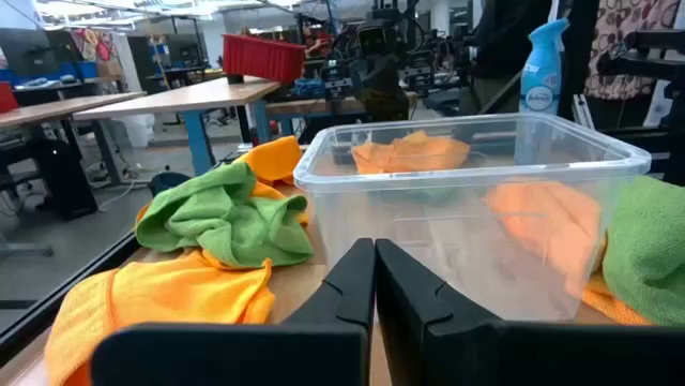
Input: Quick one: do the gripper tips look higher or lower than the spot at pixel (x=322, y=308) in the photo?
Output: higher
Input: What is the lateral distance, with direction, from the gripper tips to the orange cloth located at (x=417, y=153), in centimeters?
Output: 7.3 centimeters right
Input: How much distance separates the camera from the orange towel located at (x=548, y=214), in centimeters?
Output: roughly 25.1 centimeters
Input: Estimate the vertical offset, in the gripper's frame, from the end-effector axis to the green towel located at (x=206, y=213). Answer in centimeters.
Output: 11.5 centimeters down
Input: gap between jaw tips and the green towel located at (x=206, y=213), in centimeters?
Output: roughly 37.8 centimeters
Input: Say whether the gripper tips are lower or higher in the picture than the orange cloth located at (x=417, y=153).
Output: lower
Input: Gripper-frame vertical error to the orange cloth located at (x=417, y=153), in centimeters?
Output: 3.6 centimeters down
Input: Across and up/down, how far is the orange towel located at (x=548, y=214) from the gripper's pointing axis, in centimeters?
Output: 13.8 centimeters right / 4.3 centimeters down
